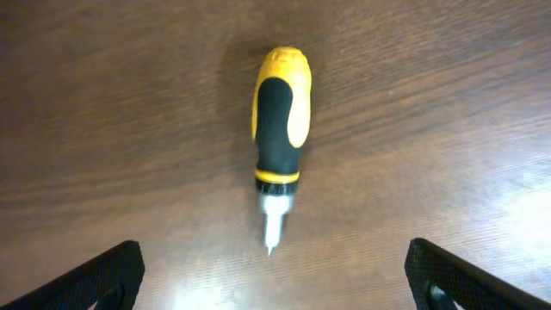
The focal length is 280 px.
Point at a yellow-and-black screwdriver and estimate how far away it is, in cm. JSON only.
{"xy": [284, 83], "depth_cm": 13.0}
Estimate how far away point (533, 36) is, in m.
0.142
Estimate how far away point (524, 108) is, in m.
0.149
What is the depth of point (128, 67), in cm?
16.7
